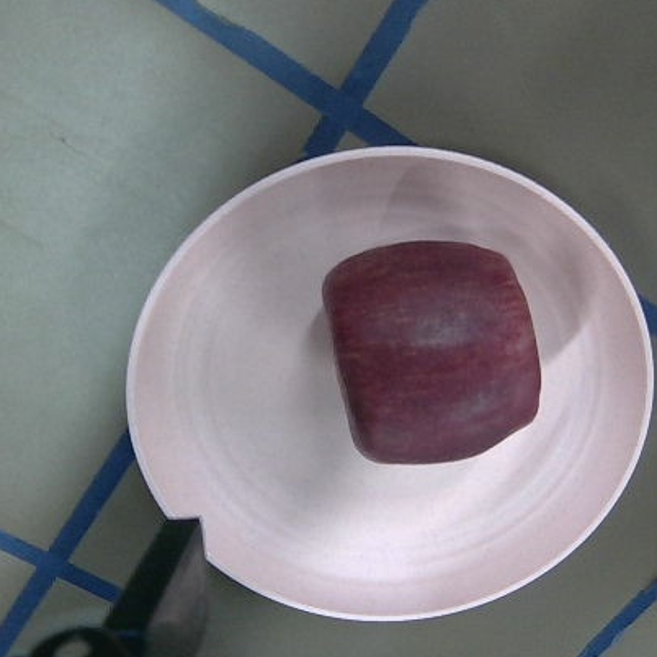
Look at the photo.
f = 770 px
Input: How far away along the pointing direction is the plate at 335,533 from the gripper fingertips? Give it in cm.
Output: 16.0 centimetres.
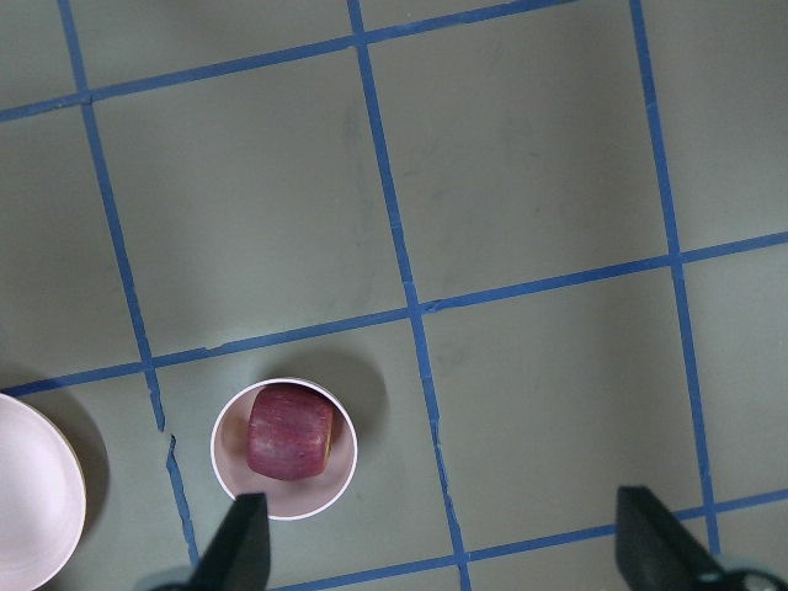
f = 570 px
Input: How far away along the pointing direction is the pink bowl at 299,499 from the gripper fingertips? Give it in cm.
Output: 31.3 centimetres.
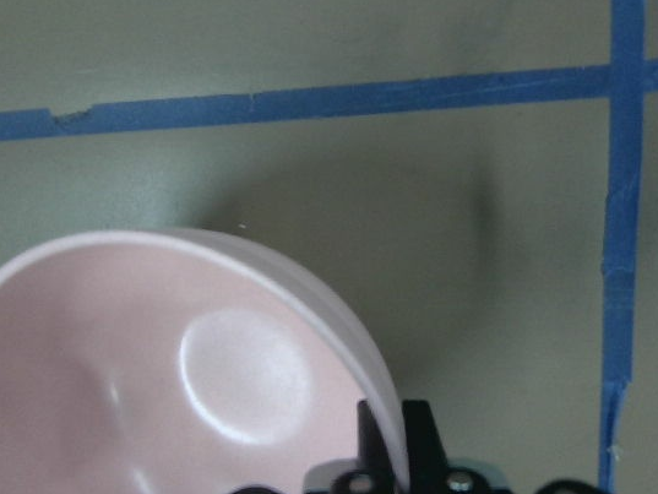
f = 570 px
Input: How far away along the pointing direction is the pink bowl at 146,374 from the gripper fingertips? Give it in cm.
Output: 3.4 centimetres.
